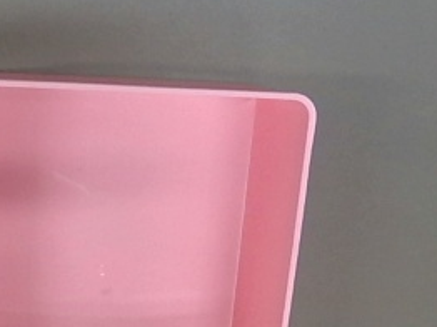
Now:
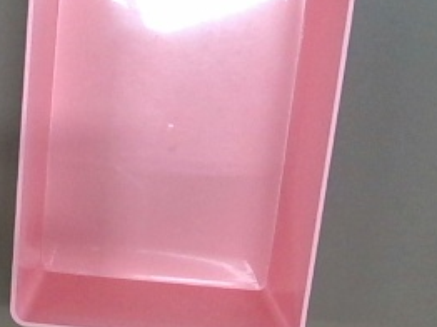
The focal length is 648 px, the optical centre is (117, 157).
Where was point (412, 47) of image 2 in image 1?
[376, 170]
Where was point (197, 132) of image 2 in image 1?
[133, 272]
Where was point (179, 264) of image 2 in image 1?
out of view
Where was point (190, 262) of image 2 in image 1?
out of view
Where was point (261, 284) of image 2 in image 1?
out of view
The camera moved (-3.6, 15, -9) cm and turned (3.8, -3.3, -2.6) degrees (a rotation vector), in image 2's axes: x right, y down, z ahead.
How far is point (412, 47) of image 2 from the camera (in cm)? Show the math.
Same point in image 1: (376, 170)
Lens distortion: small
Corrected for the turn = (376, 170) rotated by (-3.8, 3.3, 2.6) degrees = (420, 227)
Shift in y = 227 - 47 = 180 px
Pixels from centre = 227 - 157 = 70 px
Depth = (focal length * move down - pixels from centre * move ahead) / shift = (648 * 15 - 70 * (-9)) / 180 = (9720 - (-630)) / 180 = 10350 / 180 = 57.5 cm
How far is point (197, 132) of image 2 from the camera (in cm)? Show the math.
Same point in image 1: (133, 272)
Lens distortion: small
Corrected for the turn = (133, 272) rotated by (-3.8, 3.3, 2.6) degrees = (165, 319)
Shift in y = 319 - 132 = 187 px
Pixels from centre = 319 - 157 = 162 px
Depth = (focal length * move down - pixels from centre * move ahead) / shift = (648 * 15 - 162 * (-9)) / 187 = (9720 - (-1458)) / 187 = 11178 / 187 = 59.8 cm
